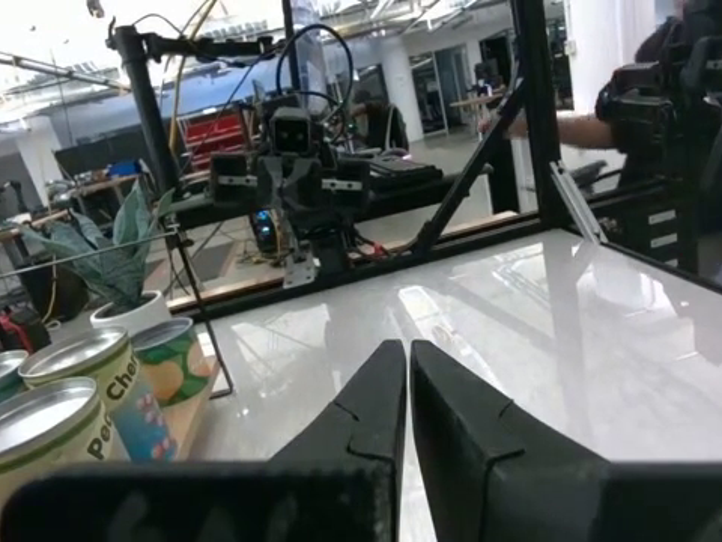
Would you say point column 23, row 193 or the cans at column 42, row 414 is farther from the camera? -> point column 23, row 193
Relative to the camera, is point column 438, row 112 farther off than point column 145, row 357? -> yes
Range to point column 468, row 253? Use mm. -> 754
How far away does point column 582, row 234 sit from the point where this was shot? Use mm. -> 704
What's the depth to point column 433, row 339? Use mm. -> 518
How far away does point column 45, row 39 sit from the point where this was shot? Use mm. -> 4055
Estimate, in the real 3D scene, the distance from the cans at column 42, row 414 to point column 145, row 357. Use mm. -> 155
